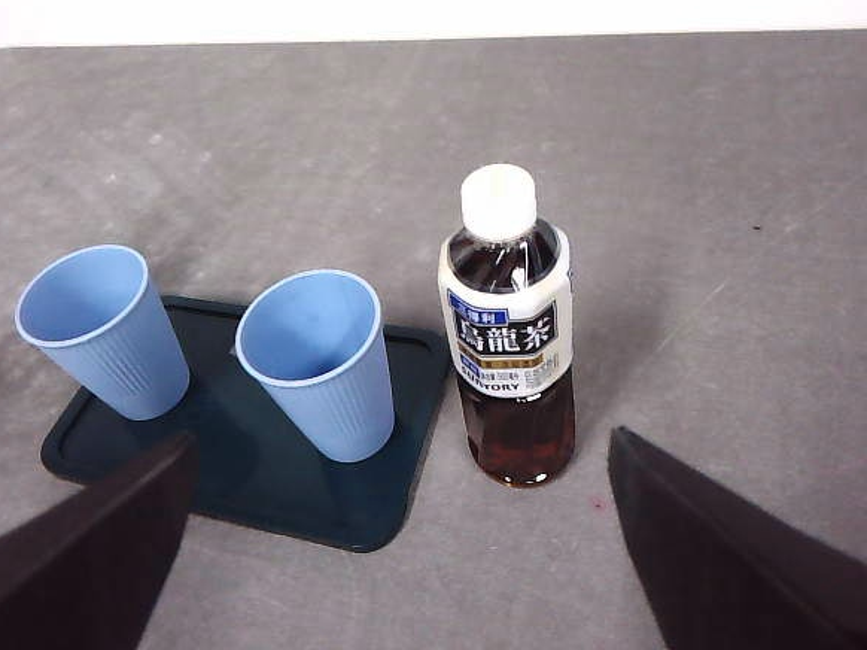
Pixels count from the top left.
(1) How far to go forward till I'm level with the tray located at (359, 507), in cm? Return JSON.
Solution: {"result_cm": 22.6}
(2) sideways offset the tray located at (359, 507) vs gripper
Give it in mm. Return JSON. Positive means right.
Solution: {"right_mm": -26}
